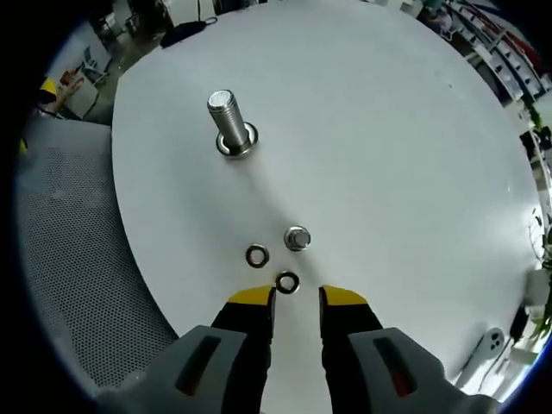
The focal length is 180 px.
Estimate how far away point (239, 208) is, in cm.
14.8
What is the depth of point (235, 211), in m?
0.15
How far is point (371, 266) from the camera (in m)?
0.14
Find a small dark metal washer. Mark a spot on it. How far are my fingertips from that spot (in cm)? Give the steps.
Where the fingertips would meet: at (304, 282), depth ~ 12.8 cm
Small dark metal washer: at (255, 247), depth ~ 14.2 cm
Forward = object depth - fingertip depth = 14.2 - 12.8 = 1.4 cm
Right of the fingertips ~ -3.8 cm
Down from the fingertips ~ -2.3 cm
Straight-line distance = sqrt(forward**2 + right**2 + down**2) = sqrt(1.4**2 + (-3.8)**2 + (-2.3)**2) = 4.7 cm
